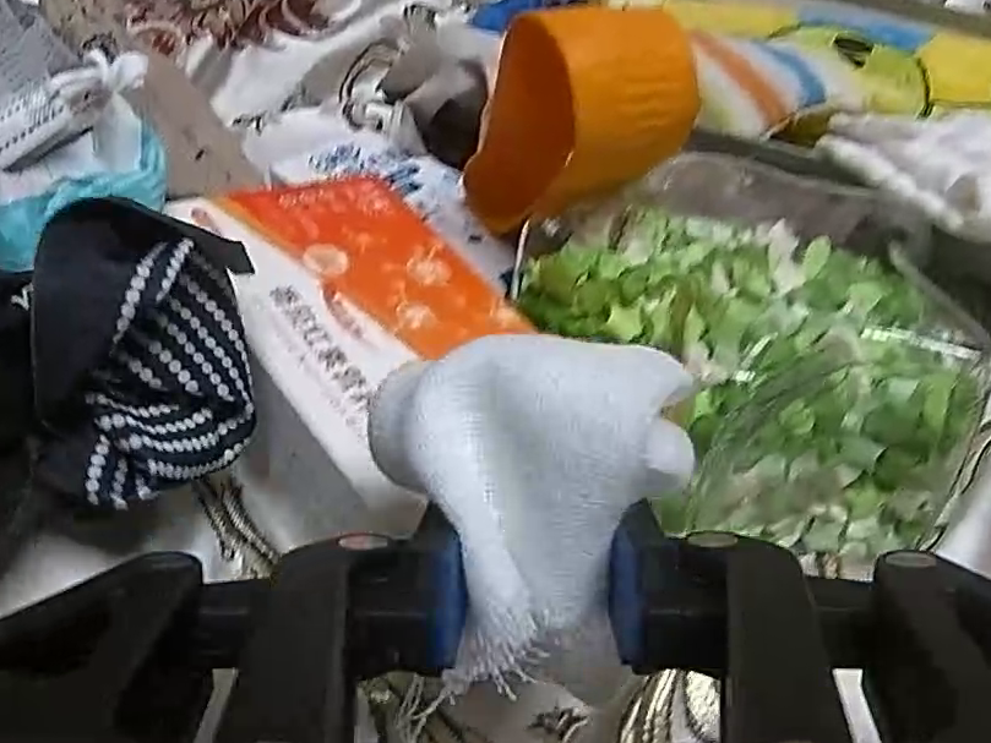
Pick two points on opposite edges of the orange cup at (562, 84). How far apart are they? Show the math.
True size ≈ 5.5 cm
Opposite edges: (533, 11), (606, 191)
Size in the image = sqrt((606 - 533)^2 + (191 - 11)^2) = 194 px
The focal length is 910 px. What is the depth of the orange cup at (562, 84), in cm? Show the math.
Depth = focal length * true size / size in the image = 910 * 5.5 / 194 = 25.8 cm
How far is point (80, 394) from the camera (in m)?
0.155
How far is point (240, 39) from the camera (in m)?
0.417
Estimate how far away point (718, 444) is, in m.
0.211
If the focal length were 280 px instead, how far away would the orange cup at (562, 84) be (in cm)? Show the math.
Depth = focal length * true size / size in the image = 280 * 5.5 / 194 = 7.9 cm
